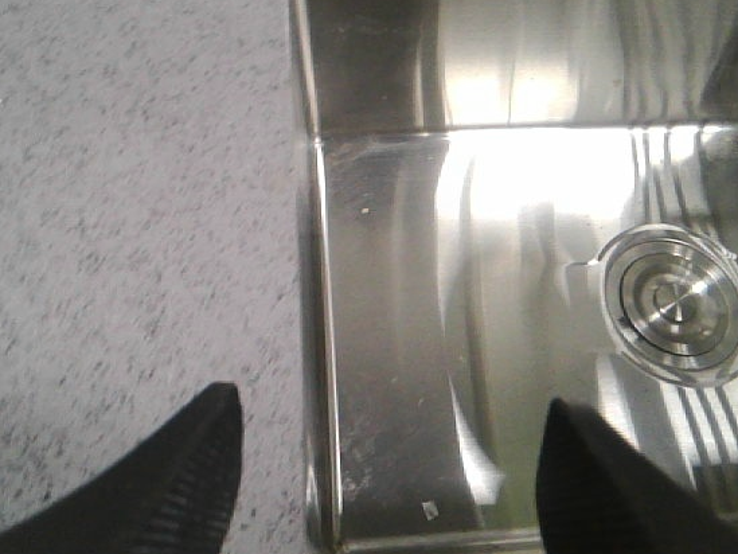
Say which is more distant from the camera: pixel 171,89 or pixel 688,533.
Pixel 171,89.
Tell me if pixel 7,413 is beyond 4.7 inches from the camera.
Yes.
Compute the depth of pixel 567,287 in camera coordinates.
20.1 inches.
Check whether pixel 156,280 lies at a greater depth than pixel 379,331.
No.
Distance, pixel 379,331 to pixel 7,413?
10.5 inches.
What is the direct line distance between pixel 30,262 and pixel 688,533?
10.7 inches.
What is the Euclidean distance between pixel 567,287 and pixel 156,280?
13.1 inches.
